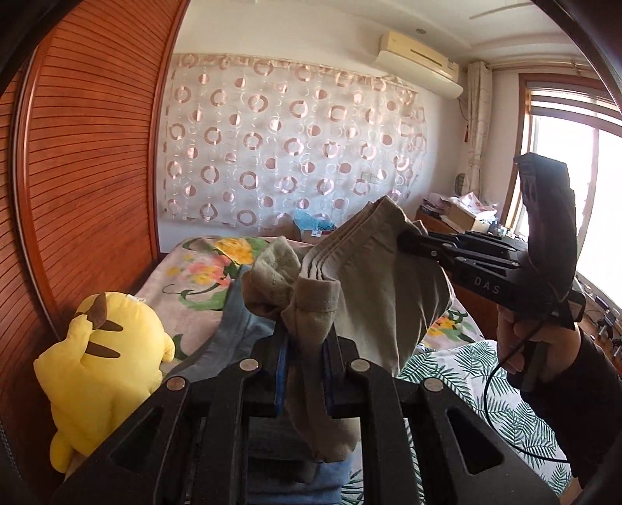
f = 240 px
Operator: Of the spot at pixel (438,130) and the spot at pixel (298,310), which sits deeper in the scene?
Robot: The spot at pixel (438,130)
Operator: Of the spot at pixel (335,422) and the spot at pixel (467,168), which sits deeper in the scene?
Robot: The spot at pixel (467,168)
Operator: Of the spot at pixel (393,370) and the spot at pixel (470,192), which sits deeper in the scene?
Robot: The spot at pixel (470,192)
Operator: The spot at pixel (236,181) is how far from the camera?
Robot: About 1.69 m
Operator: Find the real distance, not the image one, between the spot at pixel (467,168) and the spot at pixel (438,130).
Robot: About 0.42 m
